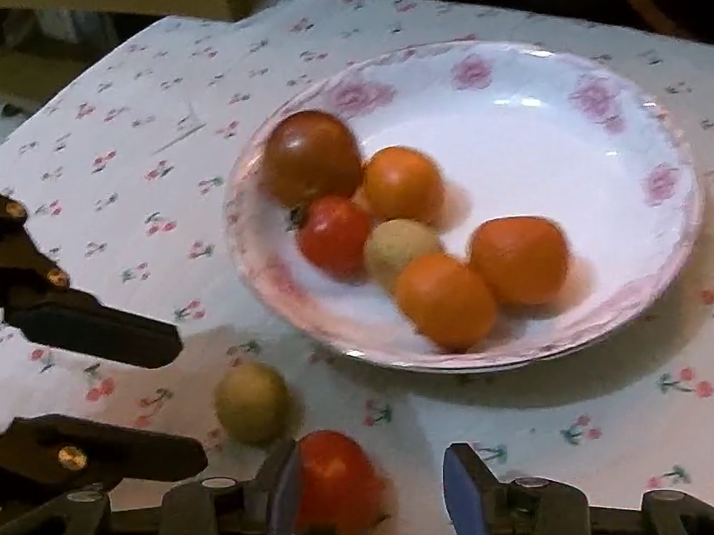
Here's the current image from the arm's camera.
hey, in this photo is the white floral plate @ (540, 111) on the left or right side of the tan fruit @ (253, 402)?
Right

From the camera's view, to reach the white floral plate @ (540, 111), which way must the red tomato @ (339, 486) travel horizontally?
Right

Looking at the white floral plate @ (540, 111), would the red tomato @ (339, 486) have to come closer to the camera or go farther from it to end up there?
Farther

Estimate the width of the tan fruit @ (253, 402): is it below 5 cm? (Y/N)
Y

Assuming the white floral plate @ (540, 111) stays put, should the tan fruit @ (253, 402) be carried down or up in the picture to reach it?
Up

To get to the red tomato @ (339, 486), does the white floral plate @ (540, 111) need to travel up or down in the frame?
Down

